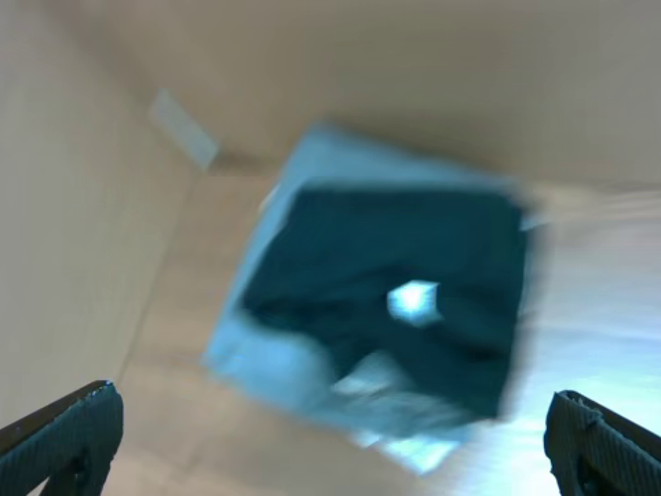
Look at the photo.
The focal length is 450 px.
(1) Along the approach direction, how far is the dark fabric near (x=364, y=241) past the fingertips in centimeters?
Solution: 29.1 centimetres.
(2) How far left/right must the TCP travel to sit in line with the dark fabric near (x=364, y=241) in centimeters?
Solution: Right 2.4 centimetres.
